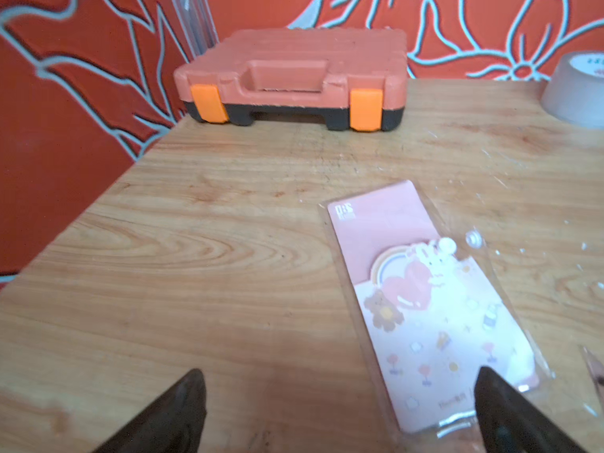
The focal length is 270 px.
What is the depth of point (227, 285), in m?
0.193
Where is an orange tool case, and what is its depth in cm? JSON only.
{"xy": [334, 73], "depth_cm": 28.0}
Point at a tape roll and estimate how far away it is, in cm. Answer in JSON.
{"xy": [601, 88], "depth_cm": 27.8}
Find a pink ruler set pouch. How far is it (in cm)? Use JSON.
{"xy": [440, 322], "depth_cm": 16.0}
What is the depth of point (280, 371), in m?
0.154
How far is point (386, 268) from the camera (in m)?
0.184
